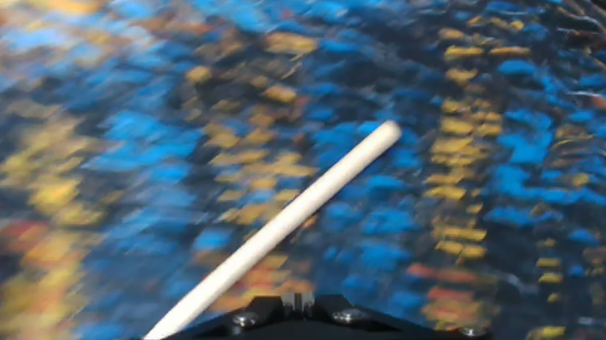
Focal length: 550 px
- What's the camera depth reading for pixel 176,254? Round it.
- It's about 37 centimetres away.
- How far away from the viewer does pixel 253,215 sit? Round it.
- I'd estimate 37 centimetres.
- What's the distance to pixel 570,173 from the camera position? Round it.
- That's 39 centimetres.
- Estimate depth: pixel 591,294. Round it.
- 40 centimetres.
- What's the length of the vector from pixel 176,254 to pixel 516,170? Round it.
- Somewhere around 24 centimetres.
